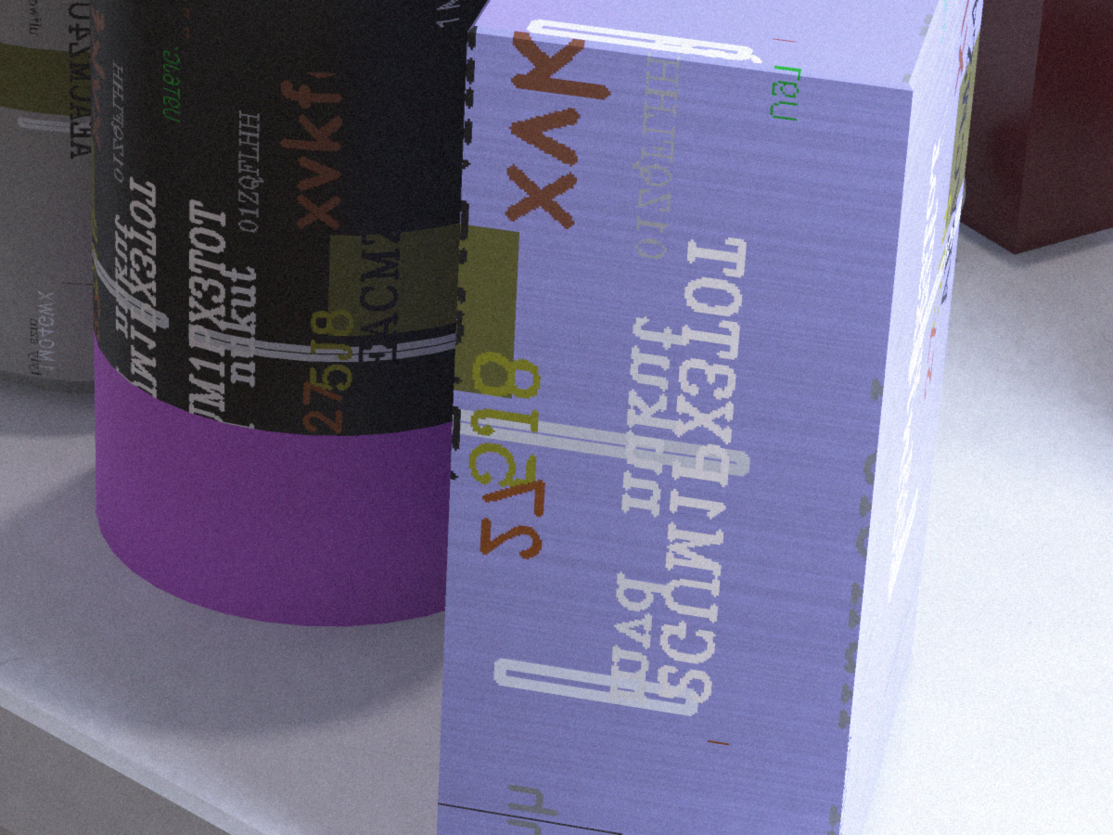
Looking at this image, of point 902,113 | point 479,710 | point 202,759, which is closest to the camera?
point 902,113

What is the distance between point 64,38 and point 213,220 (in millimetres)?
83

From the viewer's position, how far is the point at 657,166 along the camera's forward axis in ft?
1.85

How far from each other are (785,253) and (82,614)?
0.20 meters

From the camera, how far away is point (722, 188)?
1.846ft

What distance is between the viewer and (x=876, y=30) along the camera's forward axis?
0.57 meters

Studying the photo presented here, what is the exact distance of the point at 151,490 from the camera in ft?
2.33

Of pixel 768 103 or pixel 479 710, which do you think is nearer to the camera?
pixel 768 103

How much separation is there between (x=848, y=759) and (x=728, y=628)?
0.03 metres

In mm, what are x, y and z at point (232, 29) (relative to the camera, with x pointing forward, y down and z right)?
(655, -66, -55)

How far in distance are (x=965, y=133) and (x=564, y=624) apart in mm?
116

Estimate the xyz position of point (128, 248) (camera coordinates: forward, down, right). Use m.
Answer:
(0.690, -0.030, -0.076)

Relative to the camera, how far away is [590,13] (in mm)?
566

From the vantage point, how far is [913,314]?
0.60m

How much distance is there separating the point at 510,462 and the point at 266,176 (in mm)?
98

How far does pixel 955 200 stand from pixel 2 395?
0.727 ft

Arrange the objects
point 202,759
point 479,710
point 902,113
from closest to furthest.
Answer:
point 902,113
point 479,710
point 202,759

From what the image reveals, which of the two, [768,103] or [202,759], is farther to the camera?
[202,759]

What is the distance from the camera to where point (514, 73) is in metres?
0.56

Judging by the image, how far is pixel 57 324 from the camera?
30.25 inches

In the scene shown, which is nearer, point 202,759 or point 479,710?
point 479,710

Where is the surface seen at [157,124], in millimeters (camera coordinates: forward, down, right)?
(672, -51, -69)

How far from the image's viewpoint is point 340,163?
66.4 cm
